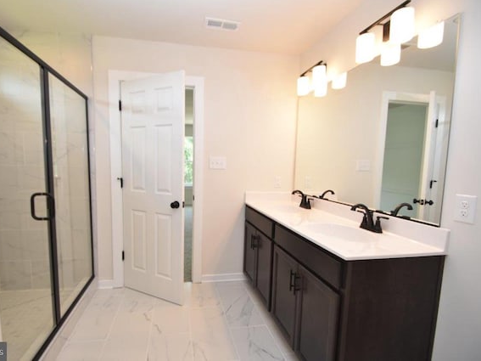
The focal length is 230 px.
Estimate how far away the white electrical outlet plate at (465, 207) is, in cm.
105.2
